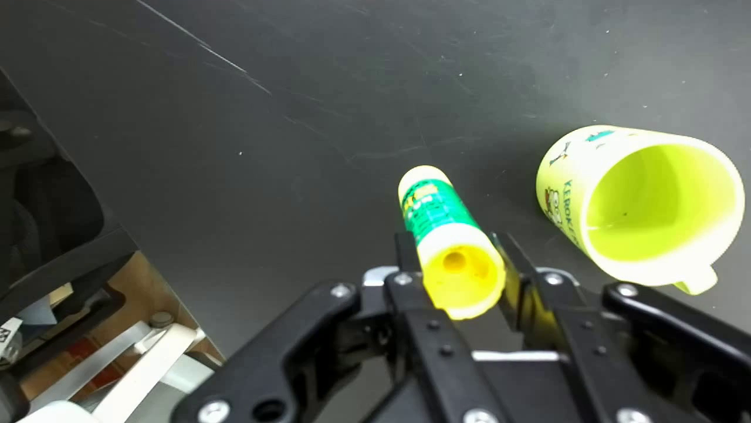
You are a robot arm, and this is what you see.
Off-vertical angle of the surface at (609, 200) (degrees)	84°
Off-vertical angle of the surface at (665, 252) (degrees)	1°
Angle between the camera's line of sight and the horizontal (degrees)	74°
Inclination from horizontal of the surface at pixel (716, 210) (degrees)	84°
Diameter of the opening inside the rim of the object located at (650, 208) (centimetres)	7.9 cm
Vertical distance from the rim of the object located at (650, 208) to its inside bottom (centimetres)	9.1 cm
